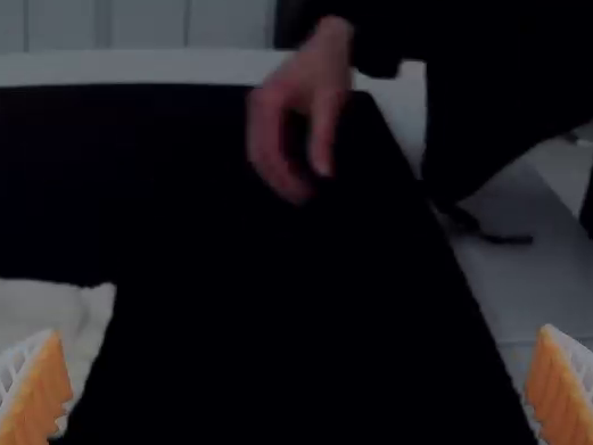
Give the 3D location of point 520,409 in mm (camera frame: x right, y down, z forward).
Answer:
(141, 116, 356)

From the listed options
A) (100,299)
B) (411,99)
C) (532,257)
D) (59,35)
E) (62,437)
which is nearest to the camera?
(62,437)

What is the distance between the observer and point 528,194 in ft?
2.143

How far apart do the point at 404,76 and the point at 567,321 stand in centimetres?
65.3

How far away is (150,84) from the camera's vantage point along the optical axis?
83.1 centimetres

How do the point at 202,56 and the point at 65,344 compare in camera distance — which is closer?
the point at 65,344

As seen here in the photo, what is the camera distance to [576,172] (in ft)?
8.627

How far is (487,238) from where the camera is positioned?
1.823 ft

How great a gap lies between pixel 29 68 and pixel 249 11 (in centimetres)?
262.7

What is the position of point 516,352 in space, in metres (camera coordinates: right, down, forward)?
(0.157, 0.091, 0.417)

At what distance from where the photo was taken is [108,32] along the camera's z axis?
338.5cm

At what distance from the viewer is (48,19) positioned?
329.2cm

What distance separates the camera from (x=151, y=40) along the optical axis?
3.441 meters

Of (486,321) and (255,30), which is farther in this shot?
(255,30)

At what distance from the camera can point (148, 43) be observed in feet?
11.312

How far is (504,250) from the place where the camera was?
21.27 inches

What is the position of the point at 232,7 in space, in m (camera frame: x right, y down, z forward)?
(-0.358, -1.226, 3.372)

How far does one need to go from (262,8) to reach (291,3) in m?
0.487

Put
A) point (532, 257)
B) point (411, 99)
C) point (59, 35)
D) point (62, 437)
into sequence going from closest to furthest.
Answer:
point (62, 437) → point (532, 257) → point (411, 99) → point (59, 35)

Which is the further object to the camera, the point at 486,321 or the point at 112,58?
the point at 112,58

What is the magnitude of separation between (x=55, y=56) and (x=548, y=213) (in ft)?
2.788

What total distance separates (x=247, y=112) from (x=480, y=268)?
0.373 metres

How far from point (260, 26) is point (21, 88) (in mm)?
2799
